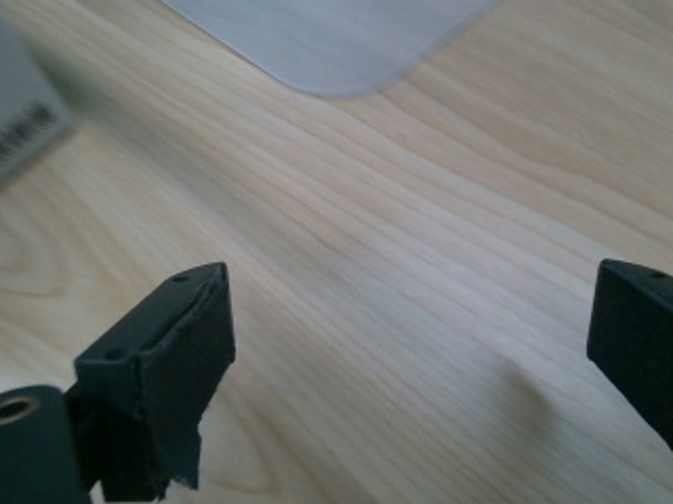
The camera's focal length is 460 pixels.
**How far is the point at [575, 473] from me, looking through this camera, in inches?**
3.9in

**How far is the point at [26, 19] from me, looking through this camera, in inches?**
7.2in

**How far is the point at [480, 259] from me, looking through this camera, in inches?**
5.0in

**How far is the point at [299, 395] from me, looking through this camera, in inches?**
4.3in

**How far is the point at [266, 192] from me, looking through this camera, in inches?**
5.6in

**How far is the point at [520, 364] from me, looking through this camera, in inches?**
4.4in

